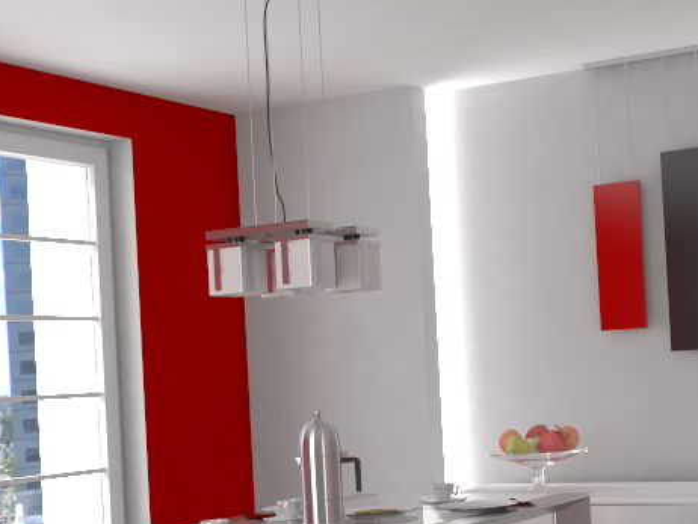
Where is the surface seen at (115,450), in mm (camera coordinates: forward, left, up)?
(5632, 956, -782)

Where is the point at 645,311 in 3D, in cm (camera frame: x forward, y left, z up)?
(531, -119, -20)

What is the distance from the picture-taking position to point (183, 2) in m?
4.47

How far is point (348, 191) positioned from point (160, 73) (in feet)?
3.23

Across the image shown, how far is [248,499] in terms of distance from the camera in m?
6.13

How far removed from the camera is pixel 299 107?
20.1ft

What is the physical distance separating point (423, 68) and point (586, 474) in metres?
1.80

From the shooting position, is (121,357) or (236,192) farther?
(236,192)

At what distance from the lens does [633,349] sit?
5388 mm

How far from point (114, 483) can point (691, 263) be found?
252 cm

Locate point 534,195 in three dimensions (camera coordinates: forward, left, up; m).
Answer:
(5.68, -0.79, 0.28)

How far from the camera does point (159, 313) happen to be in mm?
5770

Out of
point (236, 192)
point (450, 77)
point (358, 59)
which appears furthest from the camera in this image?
point (236, 192)

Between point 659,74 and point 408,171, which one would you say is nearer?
point 659,74

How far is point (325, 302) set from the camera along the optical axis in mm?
5996

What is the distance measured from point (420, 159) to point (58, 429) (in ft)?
6.12

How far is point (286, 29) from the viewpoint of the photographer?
4837mm

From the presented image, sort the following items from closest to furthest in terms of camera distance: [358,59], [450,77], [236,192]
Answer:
[358,59], [450,77], [236,192]

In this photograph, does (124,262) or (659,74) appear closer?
(659,74)

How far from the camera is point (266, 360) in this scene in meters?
6.16

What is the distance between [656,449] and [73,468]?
92.1 inches

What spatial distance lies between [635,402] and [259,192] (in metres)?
2.00

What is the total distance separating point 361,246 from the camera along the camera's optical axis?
10.8ft
